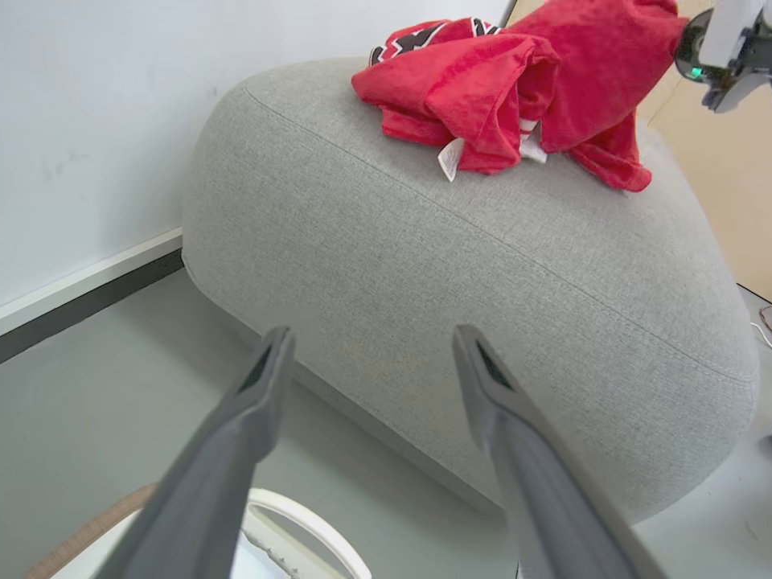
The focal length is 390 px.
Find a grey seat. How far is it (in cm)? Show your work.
Location: (355, 250)
Endpoints: (184, 223), (757, 368)
Size in the image = sqrt((757 - 184)^2 + (368 - 223)^2) = 591 px
Actual size: about 52.8 cm
Distance from the camera = focal length * actual size / size in the image = 390 * 52.8 / 591 = 34.8 cm
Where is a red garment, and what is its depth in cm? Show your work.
Location: (562, 71)
Endpoints: (371, 62), (645, 94)
Size in the image = sqrt((645 - 371)^2 + (94 - 62)^2) = 276 px
Actual size: about 21.1 cm
Distance from the camera = focal length * actual size / size in the image = 390 * 21.1 / 276 = 29.8 cm
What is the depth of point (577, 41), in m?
0.285
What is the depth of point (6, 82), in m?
0.296
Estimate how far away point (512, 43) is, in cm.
28.7
